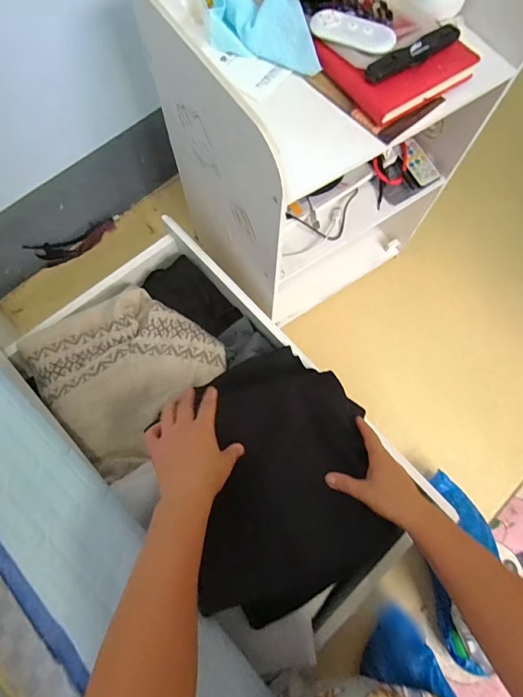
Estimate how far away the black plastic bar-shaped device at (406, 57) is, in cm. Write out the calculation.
Edge pixels: (365, 78), (459, 30)
True span across the line of sight: about 11.3 cm
Span in pixels = sqrt((459 - 365)^2 + (78 - 30)^2) = 106 px
Focal length: about 400 px
Depth = focal length * true span / span in pixels = 400 * 11.3 / 106 = 42.6 cm
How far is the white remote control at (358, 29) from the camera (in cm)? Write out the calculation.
Edge pixels: (310, 19), (395, 45)
True span across the line of sight: about 9.6 cm
Span in pixels = sqrt((395 - 310)^2 + (45 - 19)^2) = 89 px
Depth = focal length * true span / span in pixels = 400 * 9.6 / 89 = 43.1 cm
